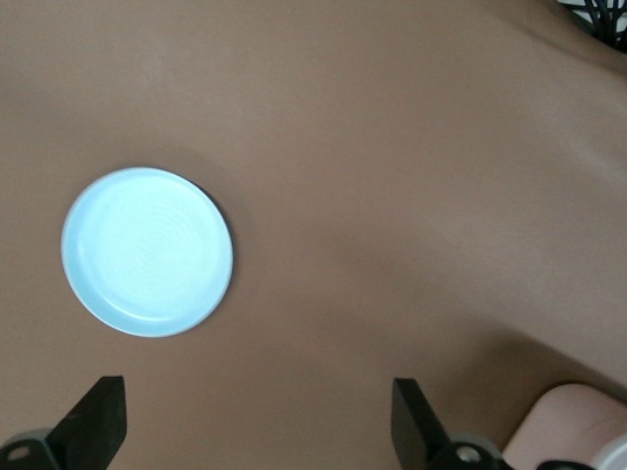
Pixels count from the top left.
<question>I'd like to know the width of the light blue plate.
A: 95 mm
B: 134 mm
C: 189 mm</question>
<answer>C</answer>
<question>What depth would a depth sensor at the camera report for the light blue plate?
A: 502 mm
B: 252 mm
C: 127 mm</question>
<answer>A</answer>
